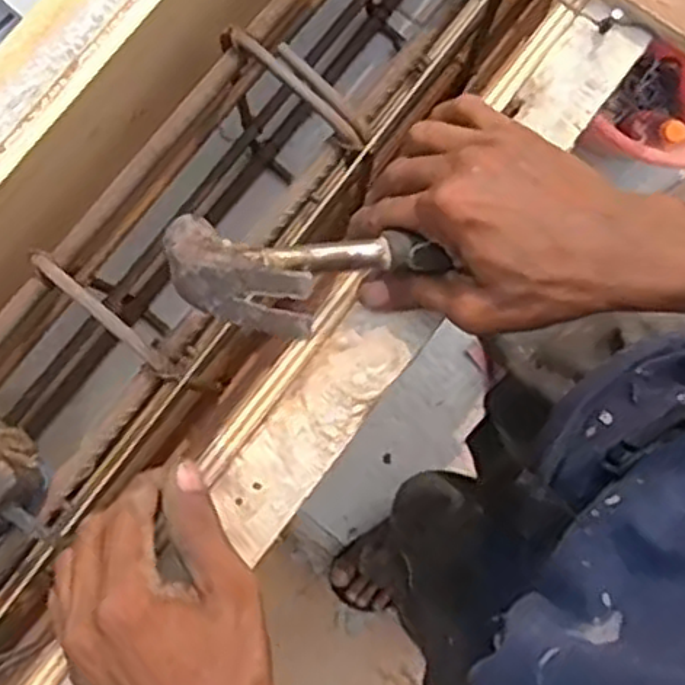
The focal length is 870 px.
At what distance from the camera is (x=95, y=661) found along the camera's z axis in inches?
13.93

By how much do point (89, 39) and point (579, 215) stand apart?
0.831 ft

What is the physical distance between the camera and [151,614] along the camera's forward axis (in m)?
0.35

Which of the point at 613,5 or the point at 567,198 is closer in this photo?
the point at 567,198

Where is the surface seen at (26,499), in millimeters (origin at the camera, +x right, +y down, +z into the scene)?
(-152, 73, 425)

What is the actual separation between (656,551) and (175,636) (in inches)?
8.08

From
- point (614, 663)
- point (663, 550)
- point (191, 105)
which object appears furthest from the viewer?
point (191, 105)

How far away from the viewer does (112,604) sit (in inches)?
13.80

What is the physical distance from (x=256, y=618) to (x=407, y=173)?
20.2 centimetres

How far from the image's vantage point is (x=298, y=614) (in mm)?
1335

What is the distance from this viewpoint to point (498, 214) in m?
0.37

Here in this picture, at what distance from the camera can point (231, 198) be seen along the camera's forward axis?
27.47 inches

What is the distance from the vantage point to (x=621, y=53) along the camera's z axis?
430 mm

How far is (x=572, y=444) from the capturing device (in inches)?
21.48

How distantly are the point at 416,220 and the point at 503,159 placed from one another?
0.151 feet

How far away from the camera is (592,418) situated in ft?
1.80

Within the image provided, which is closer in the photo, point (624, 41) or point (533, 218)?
point (533, 218)

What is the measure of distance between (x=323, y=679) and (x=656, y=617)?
3.413 feet

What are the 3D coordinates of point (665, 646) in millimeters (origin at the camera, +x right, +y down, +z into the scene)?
(124, 114, 371)

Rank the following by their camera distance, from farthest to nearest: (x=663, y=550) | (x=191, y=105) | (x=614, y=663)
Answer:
(x=191, y=105)
(x=663, y=550)
(x=614, y=663)

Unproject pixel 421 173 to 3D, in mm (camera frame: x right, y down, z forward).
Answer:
(36, -78, 396)

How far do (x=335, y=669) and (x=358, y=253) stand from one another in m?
1.08

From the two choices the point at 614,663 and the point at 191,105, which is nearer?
the point at 614,663
